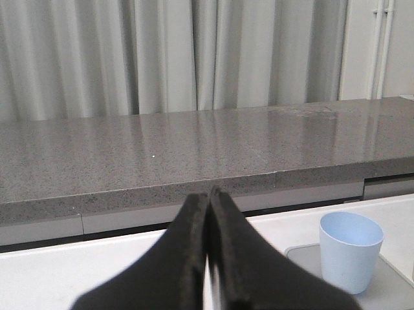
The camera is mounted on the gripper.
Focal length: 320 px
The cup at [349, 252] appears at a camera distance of 38.0 cm.
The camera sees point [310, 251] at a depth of 48.4 cm.
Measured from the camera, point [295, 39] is 122.1 cm away.
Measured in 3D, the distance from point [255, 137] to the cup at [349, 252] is 48.5 cm.
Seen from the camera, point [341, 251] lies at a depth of 38.5 cm.
